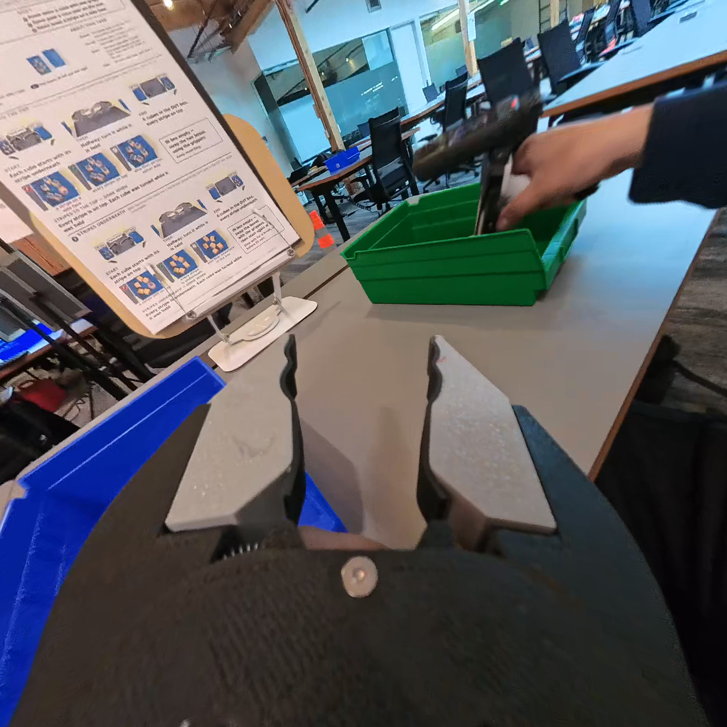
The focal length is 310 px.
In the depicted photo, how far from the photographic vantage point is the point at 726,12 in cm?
153.8

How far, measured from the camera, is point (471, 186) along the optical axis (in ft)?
1.64

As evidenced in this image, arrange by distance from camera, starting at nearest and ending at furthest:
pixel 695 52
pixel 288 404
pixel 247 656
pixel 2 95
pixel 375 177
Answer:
pixel 247 656, pixel 288 404, pixel 2 95, pixel 695 52, pixel 375 177

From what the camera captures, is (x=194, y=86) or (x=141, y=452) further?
(x=194, y=86)

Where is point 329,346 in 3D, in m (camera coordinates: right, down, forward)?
(-0.055, -0.027, 0.489)

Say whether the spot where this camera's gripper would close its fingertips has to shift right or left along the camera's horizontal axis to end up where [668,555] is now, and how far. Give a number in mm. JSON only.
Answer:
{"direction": "right", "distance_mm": 312}

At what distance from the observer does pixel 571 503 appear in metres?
0.07

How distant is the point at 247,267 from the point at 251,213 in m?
0.09

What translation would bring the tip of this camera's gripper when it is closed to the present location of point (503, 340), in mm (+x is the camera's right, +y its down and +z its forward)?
(161, -12, 196)

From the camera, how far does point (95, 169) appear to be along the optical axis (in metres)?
0.41

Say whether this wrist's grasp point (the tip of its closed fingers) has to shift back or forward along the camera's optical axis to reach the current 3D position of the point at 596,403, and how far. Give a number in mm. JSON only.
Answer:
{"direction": "forward", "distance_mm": 100}

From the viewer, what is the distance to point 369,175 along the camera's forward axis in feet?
10.31

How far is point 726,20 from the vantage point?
1.39 metres

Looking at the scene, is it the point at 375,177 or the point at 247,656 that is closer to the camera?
the point at 247,656

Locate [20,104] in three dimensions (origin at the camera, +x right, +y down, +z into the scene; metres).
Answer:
(-0.424, -0.320, 0.377)

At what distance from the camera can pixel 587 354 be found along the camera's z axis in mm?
292

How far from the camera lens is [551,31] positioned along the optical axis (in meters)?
2.15

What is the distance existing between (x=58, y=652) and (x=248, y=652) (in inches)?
1.15

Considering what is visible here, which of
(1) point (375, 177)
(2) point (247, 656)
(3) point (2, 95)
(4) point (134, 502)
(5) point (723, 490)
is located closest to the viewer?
(2) point (247, 656)

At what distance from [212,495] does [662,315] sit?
0.40 metres

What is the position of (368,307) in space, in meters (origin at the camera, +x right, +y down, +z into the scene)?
(0.008, -0.100, 0.542)

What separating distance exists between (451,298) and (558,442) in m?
0.24

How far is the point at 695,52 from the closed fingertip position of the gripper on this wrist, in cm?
198.7

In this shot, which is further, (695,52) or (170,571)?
(695,52)

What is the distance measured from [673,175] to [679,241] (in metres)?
0.15

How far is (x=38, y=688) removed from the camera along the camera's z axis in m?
0.04

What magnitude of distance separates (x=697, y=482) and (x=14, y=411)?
2306 mm
